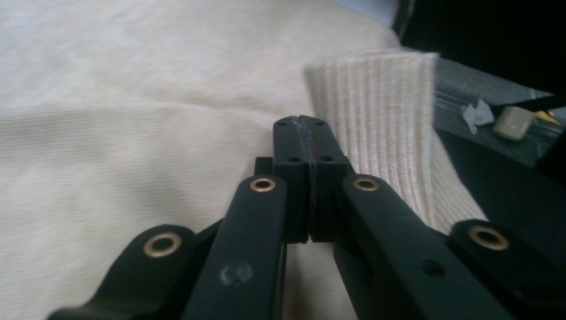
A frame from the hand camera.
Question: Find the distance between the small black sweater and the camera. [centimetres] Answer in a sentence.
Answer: There isn't a small black sweater in this view.

